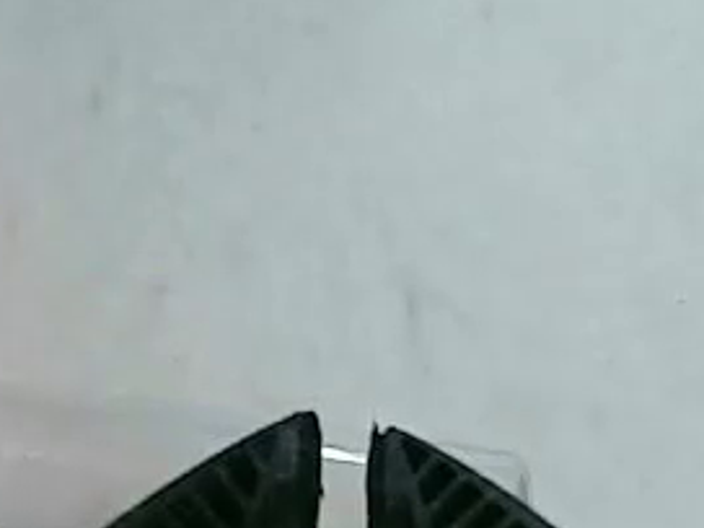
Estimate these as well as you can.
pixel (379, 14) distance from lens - 323 mm
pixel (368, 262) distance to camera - 267 mm
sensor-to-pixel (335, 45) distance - 314 mm
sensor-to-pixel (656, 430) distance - 242 mm
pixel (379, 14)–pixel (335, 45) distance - 19 mm
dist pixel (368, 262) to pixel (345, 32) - 80 mm
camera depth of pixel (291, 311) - 257 mm
